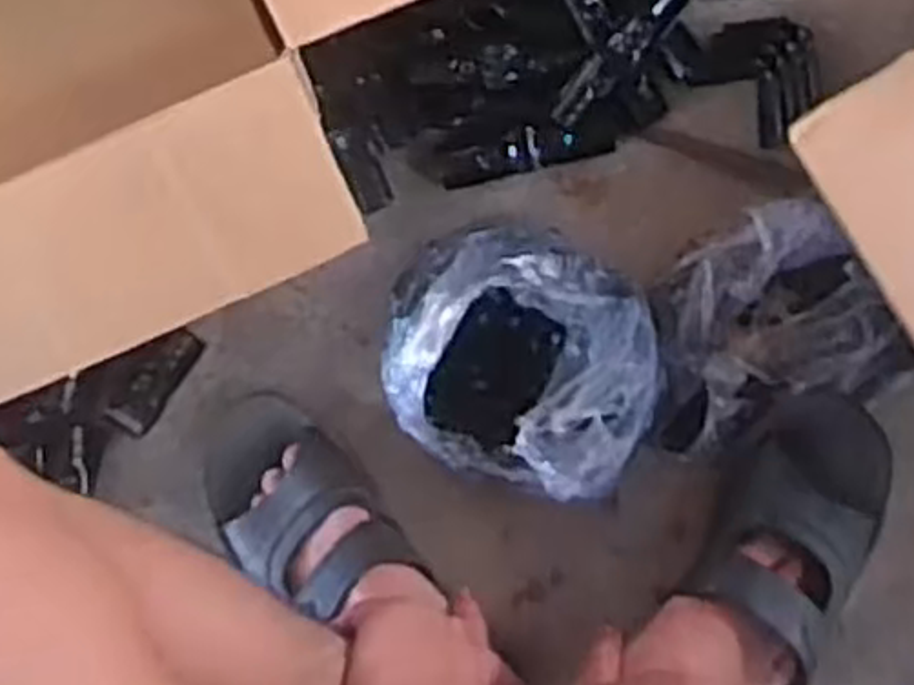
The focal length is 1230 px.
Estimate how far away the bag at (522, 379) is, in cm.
81.7
